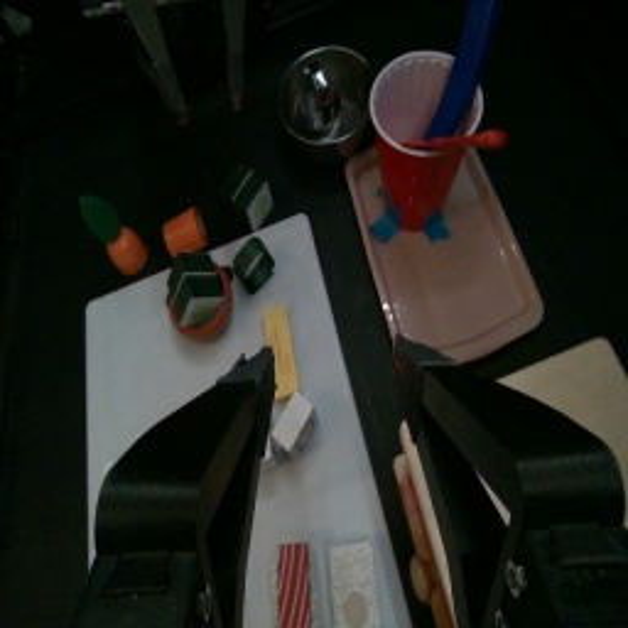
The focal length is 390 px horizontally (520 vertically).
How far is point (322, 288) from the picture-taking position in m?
0.408

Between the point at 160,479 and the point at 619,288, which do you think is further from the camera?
the point at 619,288

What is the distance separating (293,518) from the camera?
0.344 m

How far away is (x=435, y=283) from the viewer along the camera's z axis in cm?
39.8

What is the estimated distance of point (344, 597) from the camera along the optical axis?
0.302m

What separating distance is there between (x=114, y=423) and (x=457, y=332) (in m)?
0.348

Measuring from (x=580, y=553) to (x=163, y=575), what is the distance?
0.074m

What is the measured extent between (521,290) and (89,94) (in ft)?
1.848

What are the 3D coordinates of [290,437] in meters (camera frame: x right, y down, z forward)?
(-0.019, 0.076, 0.320)

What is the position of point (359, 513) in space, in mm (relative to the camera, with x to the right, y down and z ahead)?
(40, 130, 336)

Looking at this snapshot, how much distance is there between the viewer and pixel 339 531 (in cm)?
33.4

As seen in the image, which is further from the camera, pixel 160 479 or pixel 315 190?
pixel 315 190

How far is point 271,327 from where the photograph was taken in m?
0.379

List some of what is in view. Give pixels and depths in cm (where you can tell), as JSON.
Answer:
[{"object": "pink tray", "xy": [482, 285], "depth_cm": 39.2}, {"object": "metal cup", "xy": [322, 91], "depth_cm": 44.0}, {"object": "blue utensil handle", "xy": [459, 62]}]

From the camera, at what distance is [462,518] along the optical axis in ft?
0.344

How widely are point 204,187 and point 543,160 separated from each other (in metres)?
0.400

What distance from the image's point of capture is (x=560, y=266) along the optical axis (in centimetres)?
39.1

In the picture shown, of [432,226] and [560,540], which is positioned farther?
[432,226]
